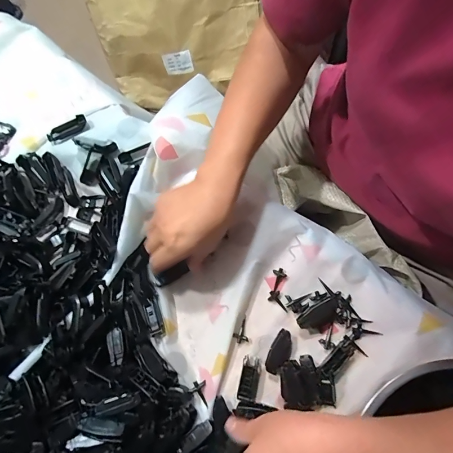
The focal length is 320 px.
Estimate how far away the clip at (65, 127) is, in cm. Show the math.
Edges: (48, 140), (86, 120)
Real span ≈ 5.9 cm
Span in the image = √((86 - 48)² + (140 - 120)²) = 43 px
Distance = focal length · real span / span in the image = 320 · 5.9 / 43 = 43.9 cm
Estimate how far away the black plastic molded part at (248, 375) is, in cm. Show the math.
Edges: (253, 358), (245, 401)
Real span ≈ 5.2 cm
Span in the image = √((253 - 245)² + (401 - 358)²) = 44 px
Distance = focal length · real span / span in the image = 320 · 5.2 / 44 = 37.8 cm
